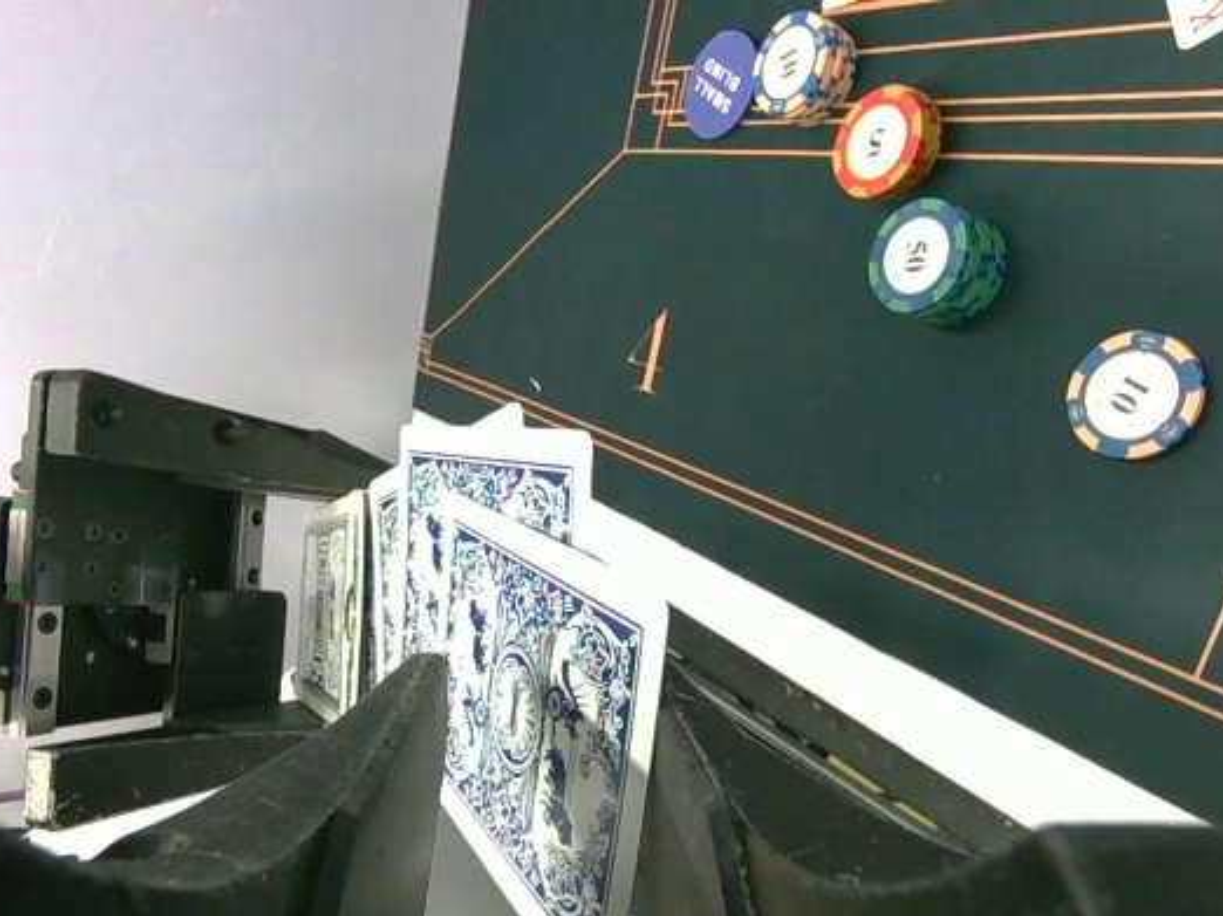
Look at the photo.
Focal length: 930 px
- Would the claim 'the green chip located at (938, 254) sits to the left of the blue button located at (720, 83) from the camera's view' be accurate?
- no
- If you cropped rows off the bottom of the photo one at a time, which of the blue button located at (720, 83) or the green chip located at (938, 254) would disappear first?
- the green chip
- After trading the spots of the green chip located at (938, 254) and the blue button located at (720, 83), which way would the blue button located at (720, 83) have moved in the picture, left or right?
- right
